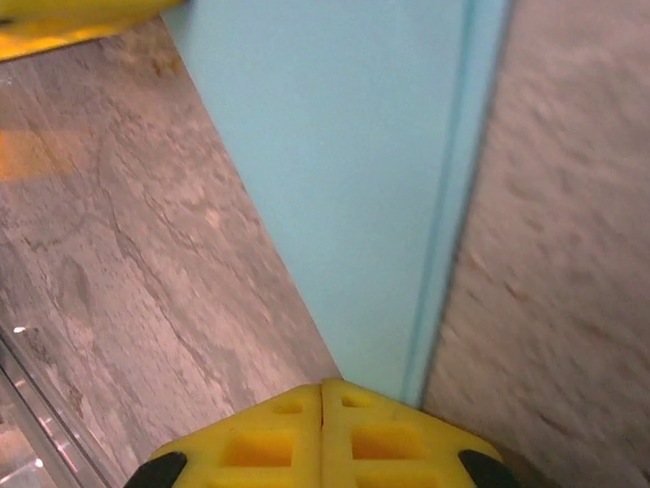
(1) Judging by depth only, is the spot at x=264, y=328 nearer to the viewer than the spot at x=19, y=401?
Solution: Yep
(2) Work out how far the spot at x=160, y=400 is from the camera's viewpoint. Report lengths in mm.
Solution: 148
(3) What is the distance between the camera and the spot at x=93, y=331? Report lengths in mm.
Solution: 173
(4) How much more distant than the spot at x=310, y=80 is the spot at x=25, y=458? Report lengths in mm.
Solution: 213
(5) Please compute the straight-line distance between the spot at x=264, y=328 and the spot at x=25, y=458. Report lengths in mm.
Solution: 295
(6) In this photo, does the spot at x=404, y=180 lie less than 140mm from the point the shot was taken from?
Solution: Yep
(7) In three-dimensional space, how far apart are the spot at x=310, y=80 and the spot at x=93, y=331? Report lengths in mm.
Solution: 145
(8) Calculate the distance from the spot at x=160, y=400 to the spot at x=404, y=180. Report lengths in mm.
Solution: 121
